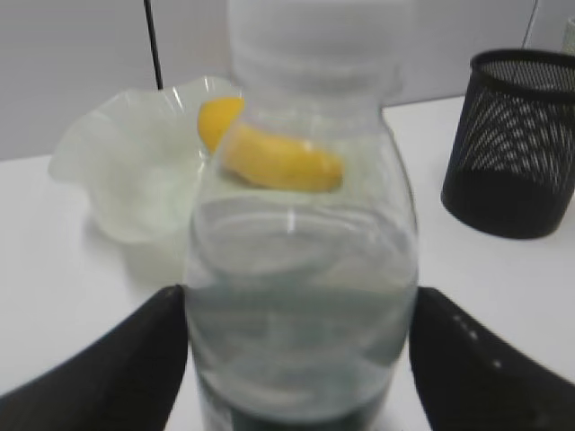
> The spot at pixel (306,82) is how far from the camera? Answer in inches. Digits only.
16.4
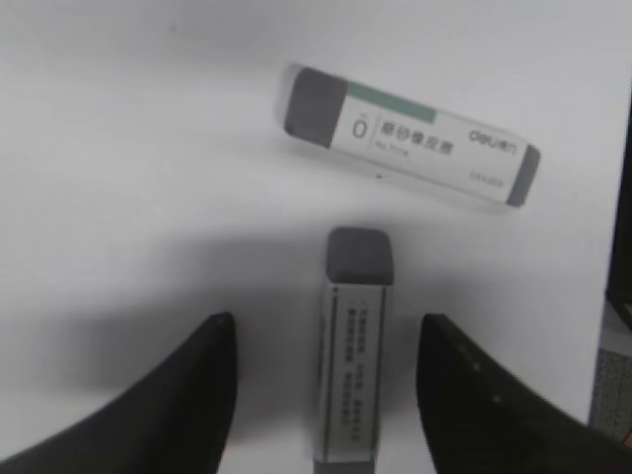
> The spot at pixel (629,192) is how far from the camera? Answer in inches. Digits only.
5.2
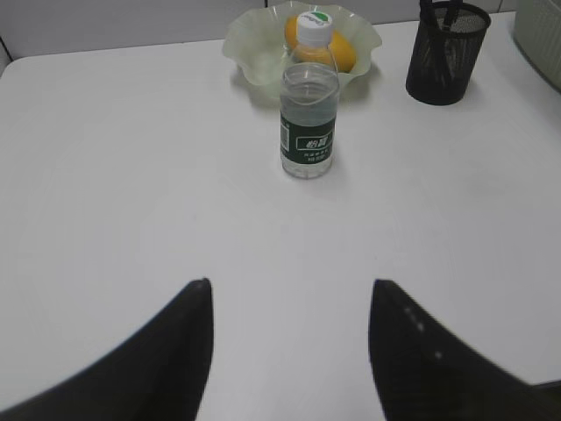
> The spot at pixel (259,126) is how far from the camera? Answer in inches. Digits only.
21.3
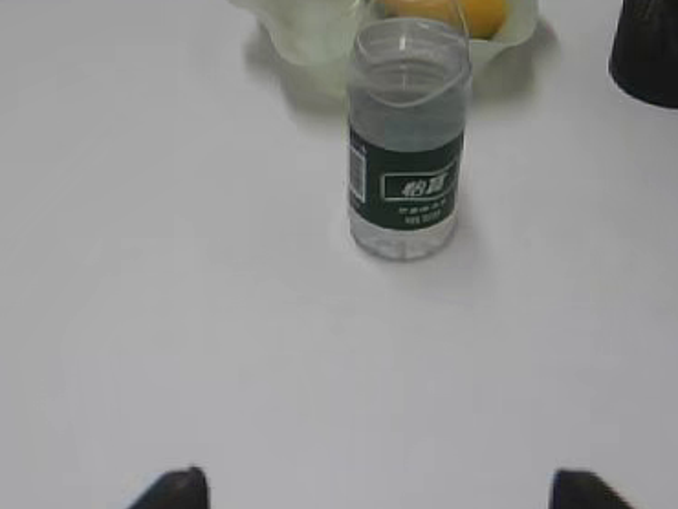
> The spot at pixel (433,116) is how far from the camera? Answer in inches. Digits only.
16.4
